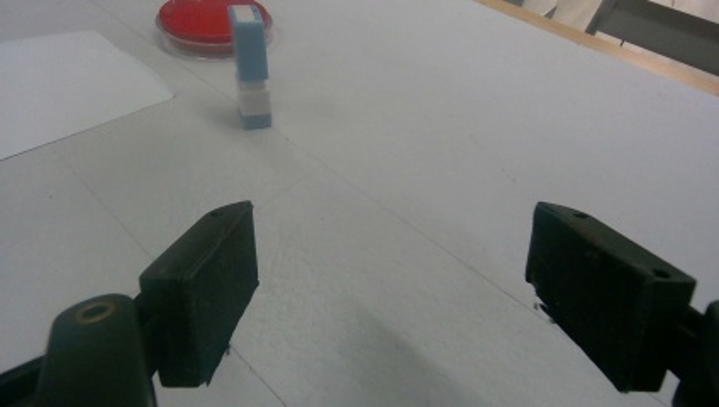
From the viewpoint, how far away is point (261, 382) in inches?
4.98

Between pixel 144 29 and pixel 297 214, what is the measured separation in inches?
8.23

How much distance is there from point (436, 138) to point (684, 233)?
14.5 cm

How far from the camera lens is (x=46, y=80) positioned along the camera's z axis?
8.56 inches

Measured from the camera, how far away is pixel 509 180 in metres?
0.210

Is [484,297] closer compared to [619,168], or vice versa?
[484,297]

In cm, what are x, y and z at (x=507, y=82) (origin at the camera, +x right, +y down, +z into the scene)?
(11.5, -9.3, 28.3)

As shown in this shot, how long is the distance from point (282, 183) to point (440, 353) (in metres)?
0.107

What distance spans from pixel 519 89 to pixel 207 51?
8.97 inches

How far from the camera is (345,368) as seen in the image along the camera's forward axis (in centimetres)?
13.2

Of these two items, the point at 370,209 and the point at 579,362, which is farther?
the point at 370,209

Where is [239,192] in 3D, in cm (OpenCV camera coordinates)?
(-5.8, -0.5, 18.0)

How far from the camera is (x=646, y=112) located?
281 millimetres

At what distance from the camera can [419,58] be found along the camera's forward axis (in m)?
0.290

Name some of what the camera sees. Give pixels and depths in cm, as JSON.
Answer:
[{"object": "small upright block", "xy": [251, 66], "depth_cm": 18.3}]

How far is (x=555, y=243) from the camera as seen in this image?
0.269 ft

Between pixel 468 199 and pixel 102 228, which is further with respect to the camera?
pixel 468 199

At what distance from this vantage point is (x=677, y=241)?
0.195 m
